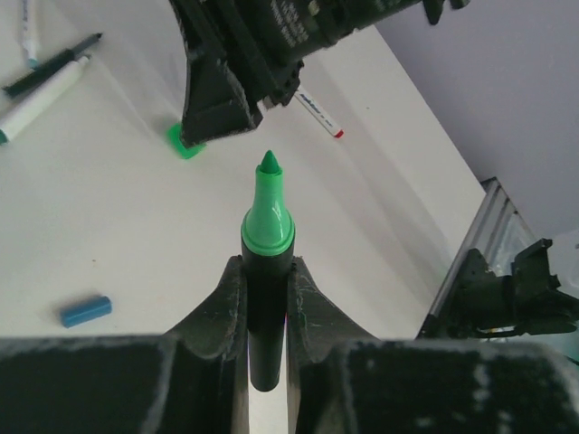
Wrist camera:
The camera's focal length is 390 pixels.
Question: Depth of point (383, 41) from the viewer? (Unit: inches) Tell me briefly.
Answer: I'd say 25.7 in.

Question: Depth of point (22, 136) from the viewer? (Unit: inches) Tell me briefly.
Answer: I'd say 10.7 in.

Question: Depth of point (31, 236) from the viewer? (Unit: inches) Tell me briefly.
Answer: I'd say 10.0 in.

